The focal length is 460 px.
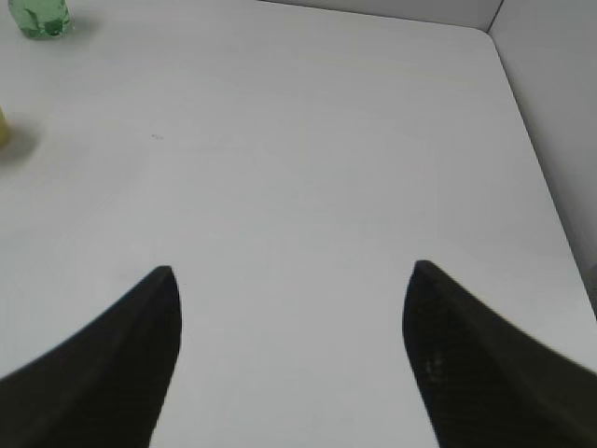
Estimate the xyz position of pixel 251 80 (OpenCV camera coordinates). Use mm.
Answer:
(-56, -144, 523)

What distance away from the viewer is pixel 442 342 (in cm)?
9.9

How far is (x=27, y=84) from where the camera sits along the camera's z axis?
0.48 metres

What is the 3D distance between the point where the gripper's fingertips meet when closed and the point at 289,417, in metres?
0.21

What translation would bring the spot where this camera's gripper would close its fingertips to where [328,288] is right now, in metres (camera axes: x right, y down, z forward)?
(0.024, 0.040, 0.245)

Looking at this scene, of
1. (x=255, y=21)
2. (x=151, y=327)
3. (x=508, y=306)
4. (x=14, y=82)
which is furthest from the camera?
(x=255, y=21)

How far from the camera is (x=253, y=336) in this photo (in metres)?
0.34

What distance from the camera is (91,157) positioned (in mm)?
426

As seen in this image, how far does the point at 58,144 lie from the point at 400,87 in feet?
1.22

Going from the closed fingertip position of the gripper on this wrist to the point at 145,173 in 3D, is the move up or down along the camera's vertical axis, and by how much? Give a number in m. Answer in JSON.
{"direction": "up", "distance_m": 0.057}

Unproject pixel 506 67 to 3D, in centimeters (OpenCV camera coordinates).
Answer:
(27.0, -18.3, 60.7)

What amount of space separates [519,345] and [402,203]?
1.165 ft

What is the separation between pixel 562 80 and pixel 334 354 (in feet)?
1.25

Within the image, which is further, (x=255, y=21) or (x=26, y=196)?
(x=255, y=21)

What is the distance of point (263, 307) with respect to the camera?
13.80 inches

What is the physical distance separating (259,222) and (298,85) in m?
0.20

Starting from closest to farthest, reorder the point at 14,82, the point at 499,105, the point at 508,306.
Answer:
the point at 508,306
the point at 14,82
the point at 499,105

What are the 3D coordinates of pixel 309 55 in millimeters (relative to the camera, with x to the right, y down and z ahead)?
(11, -187, 566)

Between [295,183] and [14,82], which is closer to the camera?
[295,183]

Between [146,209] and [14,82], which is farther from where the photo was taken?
[14,82]

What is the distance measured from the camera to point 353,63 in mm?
566

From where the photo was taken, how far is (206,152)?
1.462 ft

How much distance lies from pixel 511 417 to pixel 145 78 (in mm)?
508

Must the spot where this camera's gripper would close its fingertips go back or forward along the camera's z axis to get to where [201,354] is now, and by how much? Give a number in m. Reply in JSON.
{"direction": "forward", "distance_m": 0.203}

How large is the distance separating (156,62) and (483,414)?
526 millimetres

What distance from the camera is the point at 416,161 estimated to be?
0.47 meters

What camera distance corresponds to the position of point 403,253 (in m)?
0.40
